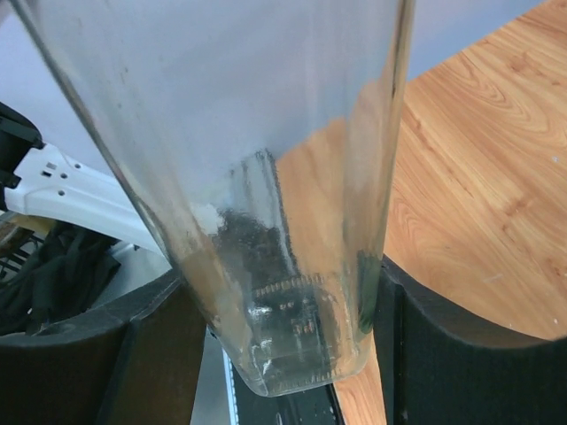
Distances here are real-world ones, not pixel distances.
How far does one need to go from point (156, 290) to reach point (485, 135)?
1.749ft

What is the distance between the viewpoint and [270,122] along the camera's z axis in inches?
2.52

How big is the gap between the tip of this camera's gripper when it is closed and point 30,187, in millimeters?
323

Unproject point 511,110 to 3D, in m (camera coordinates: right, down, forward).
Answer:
(0.322, -0.144, 0.514)

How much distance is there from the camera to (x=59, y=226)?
81.8cm

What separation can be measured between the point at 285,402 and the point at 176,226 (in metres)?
0.425

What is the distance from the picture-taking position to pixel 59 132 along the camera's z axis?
61.8 centimetres

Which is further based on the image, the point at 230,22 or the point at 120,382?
the point at 120,382

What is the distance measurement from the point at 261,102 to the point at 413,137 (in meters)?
0.566

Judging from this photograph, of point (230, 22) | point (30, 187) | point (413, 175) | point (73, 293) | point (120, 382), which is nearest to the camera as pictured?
point (230, 22)

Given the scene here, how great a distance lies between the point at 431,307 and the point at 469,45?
68.7cm

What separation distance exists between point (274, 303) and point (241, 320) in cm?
1.2

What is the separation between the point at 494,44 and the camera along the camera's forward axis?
60.2 centimetres

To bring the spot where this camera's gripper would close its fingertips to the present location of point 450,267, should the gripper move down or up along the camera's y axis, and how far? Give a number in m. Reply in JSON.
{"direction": "down", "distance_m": 0.046}

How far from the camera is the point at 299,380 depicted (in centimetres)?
13.4

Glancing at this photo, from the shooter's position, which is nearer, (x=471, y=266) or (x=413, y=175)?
(x=471, y=266)

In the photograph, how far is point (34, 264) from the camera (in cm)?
78.1

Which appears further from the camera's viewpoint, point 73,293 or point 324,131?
point 73,293

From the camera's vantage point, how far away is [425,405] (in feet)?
0.253

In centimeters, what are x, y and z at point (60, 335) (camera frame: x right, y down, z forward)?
(-4.0, 2.2, 7.1)

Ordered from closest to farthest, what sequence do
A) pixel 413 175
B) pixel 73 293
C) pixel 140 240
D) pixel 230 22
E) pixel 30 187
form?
pixel 230 22
pixel 30 187
pixel 140 240
pixel 413 175
pixel 73 293

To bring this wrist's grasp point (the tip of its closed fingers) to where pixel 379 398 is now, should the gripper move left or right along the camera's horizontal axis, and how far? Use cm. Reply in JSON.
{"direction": "right", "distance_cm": 9.8}

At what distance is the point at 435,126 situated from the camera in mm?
568

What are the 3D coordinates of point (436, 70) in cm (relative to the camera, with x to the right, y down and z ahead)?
(26.5, -24.6, 64.0)

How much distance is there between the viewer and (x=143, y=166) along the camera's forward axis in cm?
6.8

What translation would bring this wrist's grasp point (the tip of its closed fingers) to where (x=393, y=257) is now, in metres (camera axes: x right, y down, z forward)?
(0.138, 0.039, 0.332)

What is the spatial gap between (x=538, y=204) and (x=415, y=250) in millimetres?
149
